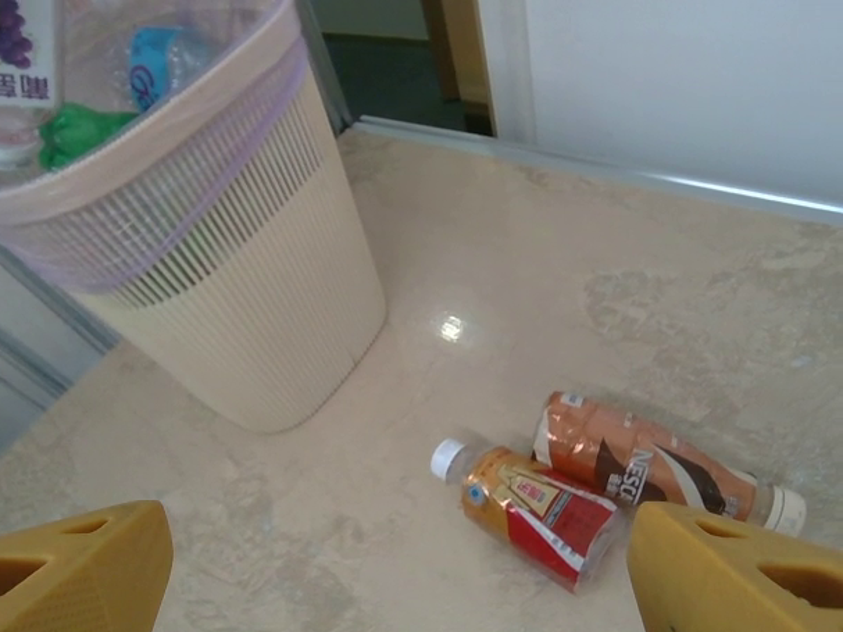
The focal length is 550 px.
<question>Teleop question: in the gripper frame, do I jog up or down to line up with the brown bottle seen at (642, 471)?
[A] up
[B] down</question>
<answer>B</answer>
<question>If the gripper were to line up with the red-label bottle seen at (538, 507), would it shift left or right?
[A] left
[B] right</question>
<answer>B</answer>
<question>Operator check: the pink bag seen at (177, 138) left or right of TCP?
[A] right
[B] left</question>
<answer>B</answer>
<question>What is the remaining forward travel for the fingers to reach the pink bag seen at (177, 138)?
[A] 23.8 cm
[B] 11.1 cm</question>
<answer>A</answer>
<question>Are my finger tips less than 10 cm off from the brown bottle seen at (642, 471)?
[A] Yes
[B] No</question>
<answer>B</answer>
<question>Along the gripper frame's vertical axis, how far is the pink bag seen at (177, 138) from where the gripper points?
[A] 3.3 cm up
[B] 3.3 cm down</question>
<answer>A</answer>
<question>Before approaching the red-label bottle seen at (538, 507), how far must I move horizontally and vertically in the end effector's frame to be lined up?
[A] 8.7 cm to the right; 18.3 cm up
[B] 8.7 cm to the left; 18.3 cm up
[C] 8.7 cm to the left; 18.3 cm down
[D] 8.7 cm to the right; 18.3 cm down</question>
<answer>D</answer>
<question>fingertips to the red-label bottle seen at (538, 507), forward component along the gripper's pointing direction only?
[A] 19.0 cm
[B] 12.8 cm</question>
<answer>A</answer>
